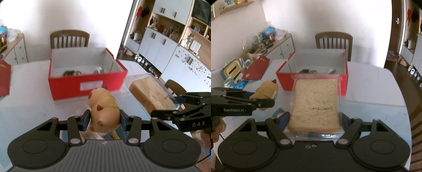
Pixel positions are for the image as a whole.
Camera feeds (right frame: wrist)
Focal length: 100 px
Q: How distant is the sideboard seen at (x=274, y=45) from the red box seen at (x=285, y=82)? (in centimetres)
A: 79.7 centimeters.
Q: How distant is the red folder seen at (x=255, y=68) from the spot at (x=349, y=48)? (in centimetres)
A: 97.1 centimeters.
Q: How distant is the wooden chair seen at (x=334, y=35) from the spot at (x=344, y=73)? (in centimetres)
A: 76.7 centimeters.
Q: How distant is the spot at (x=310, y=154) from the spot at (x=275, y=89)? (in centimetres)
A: 18.1 centimeters.
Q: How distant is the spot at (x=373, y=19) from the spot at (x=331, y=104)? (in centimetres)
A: 117.3 centimeters.
